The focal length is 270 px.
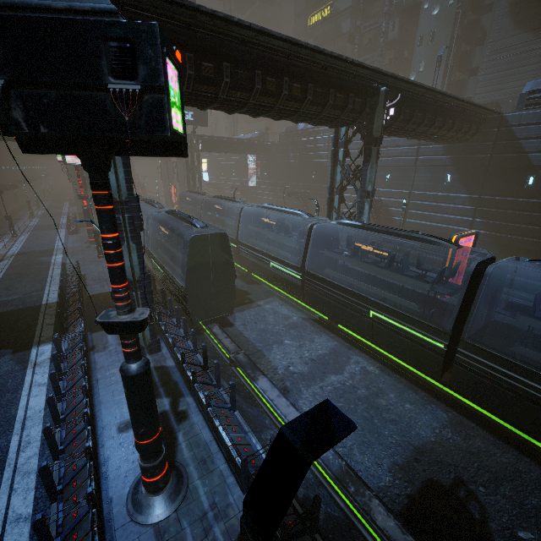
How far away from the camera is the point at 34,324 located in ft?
45.8

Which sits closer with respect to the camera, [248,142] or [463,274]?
[463,274]

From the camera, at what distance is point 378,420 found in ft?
33.3

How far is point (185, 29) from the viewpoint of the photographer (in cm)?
923

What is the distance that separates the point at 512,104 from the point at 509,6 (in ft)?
30.4

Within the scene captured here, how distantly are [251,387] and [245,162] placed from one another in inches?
1909

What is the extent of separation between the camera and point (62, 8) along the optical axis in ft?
10.8

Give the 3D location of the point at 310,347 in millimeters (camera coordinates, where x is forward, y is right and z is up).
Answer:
(14258, 2116, -4077)

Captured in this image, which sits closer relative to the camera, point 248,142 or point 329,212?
point 329,212

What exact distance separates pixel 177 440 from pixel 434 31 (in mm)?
49357

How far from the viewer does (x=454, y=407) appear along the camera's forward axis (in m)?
10.8

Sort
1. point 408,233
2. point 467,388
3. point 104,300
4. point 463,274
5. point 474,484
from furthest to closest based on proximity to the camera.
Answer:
point 104,300, point 463,274, point 408,233, point 467,388, point 474,484

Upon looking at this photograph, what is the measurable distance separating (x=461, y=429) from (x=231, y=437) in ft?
28.1

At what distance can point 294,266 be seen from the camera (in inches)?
661

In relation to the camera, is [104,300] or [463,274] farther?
[104,300]

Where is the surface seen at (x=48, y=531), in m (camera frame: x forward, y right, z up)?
(5.41, -4.43, -5.21)

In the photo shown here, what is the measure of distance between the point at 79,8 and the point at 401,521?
11.3 meters

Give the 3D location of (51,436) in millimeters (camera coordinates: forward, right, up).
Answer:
(7180, -5800, -4409)

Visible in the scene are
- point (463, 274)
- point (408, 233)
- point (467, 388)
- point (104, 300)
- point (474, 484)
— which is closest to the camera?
point (474, 484)

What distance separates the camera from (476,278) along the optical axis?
962 centimetres

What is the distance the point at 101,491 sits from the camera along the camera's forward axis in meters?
6.79

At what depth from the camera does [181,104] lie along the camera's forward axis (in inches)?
170

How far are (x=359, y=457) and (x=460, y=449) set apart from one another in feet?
11.6
